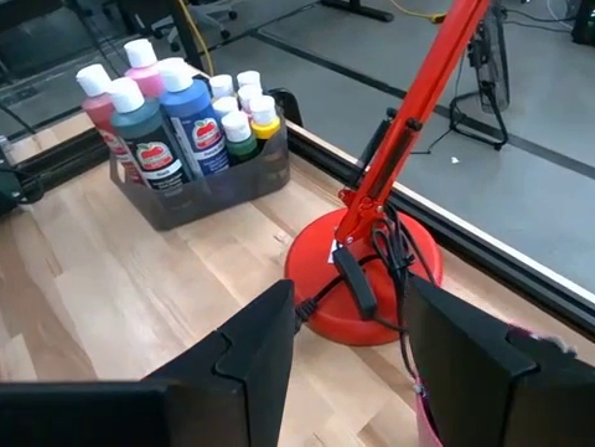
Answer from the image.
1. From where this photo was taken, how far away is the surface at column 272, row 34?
118 in.
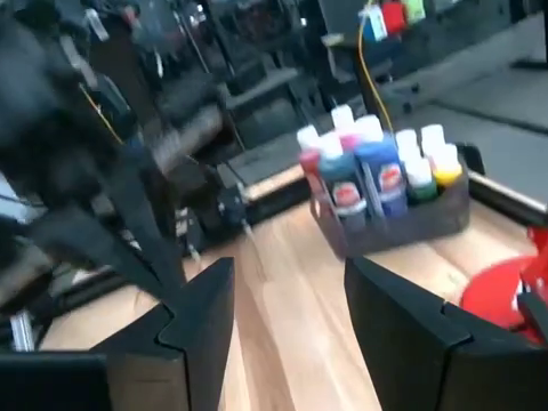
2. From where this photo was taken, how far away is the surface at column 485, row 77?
121 in.
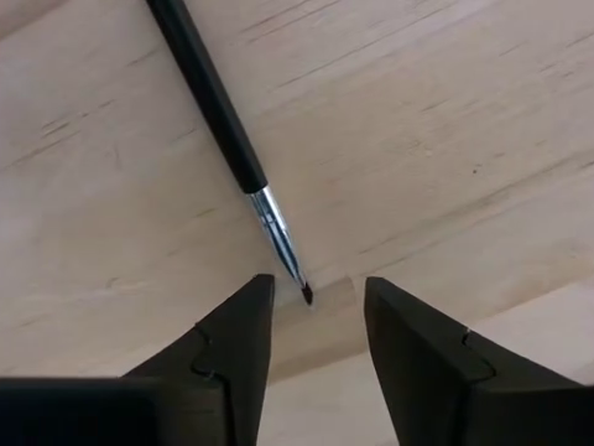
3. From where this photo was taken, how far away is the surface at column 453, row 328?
3 in.
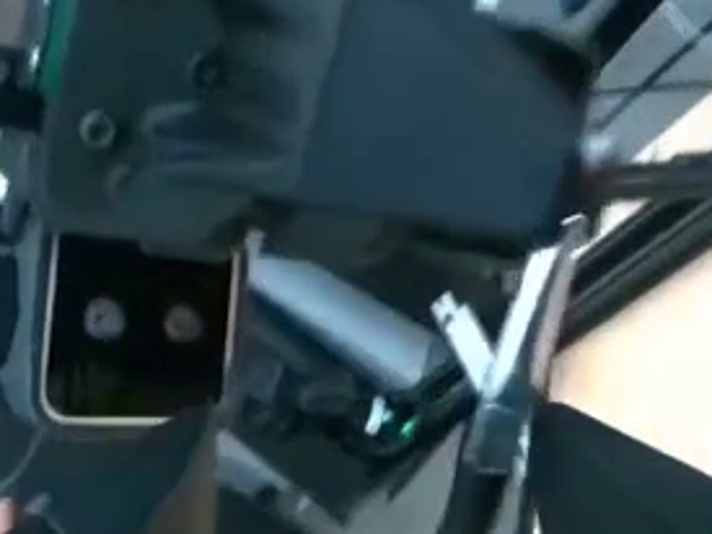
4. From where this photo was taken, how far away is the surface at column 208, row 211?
5 in.
